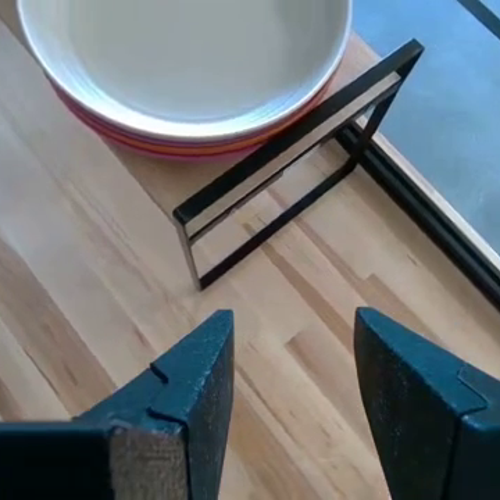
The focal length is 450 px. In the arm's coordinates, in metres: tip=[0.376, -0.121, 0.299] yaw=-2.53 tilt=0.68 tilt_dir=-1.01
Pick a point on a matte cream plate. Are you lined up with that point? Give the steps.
Matte cream plate: at (192, 70)
Going straight down, the gripper lands at: (250, 381)
Error right in the image ~ -0.045 m
Error up in the image ~ 0.178 m
Image right, in the arm's axes = (cos(yaw), sin(yaw)) = (cos(-2.53), sin(-2.53)) = (-0.819, -0.574)
Image up, in the arm's axes = (-sin(yaw), cos(yaw)) = (0.574, -0.819)
Move = error right * image right + error up * image up = -0.045 * (-0.819, -0.574) + 0.178 * (0.574, -0.819) = (0.139, -0.120) m
New position = tip + move = (0.376, -0.121) + (0.139, -0.120) = (0.515, -0.241) m
Distance to move = sqrt(0.139**2 + (-0.120)**2) = 0.184 m
Lined up (within 0.02 m)? 0.184 >= 0.02, so no
